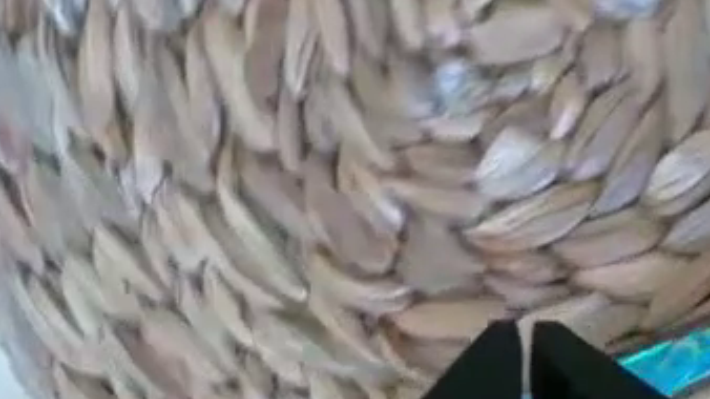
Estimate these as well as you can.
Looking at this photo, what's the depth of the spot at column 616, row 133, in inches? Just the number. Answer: 5.5
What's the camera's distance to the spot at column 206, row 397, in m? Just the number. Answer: 0.206
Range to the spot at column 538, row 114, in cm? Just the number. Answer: 14.9
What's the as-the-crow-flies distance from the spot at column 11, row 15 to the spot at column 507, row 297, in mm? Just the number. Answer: 162
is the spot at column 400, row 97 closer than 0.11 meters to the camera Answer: no
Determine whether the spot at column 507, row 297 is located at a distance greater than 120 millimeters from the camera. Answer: yes
